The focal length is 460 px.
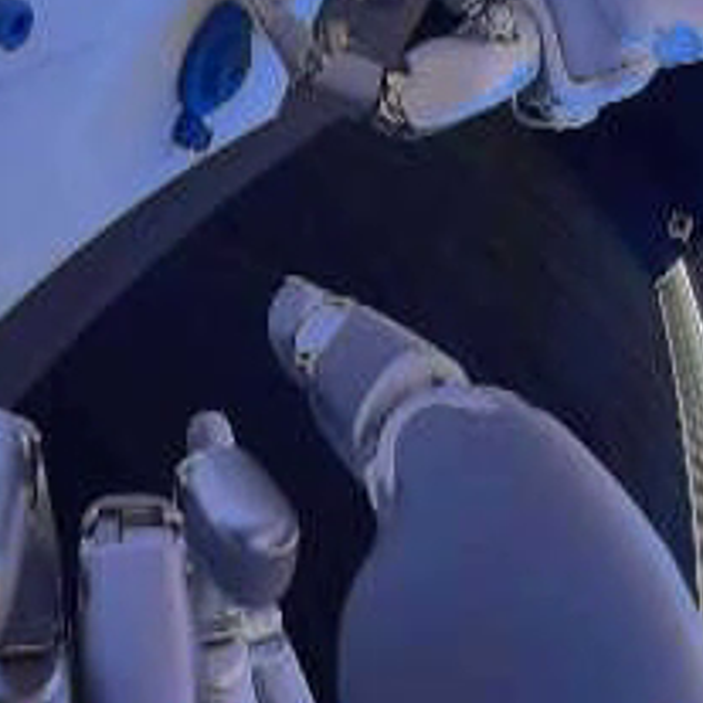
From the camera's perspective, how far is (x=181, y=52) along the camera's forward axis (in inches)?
9.78

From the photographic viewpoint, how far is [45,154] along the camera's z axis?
0.619ft

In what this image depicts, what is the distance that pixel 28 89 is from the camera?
157 millimetres

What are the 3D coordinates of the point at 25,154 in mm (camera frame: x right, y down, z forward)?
(-142, -80, 175)

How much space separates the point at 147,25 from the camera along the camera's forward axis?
0.207m

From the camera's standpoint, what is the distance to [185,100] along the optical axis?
0.882 ft

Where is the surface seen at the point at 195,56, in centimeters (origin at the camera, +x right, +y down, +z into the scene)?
(-8.8, -14.4, 25.2)

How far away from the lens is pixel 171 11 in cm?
21.7

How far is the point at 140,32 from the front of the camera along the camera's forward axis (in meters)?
0.205

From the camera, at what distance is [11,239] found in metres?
0.194

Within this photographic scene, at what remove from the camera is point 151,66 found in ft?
0.753
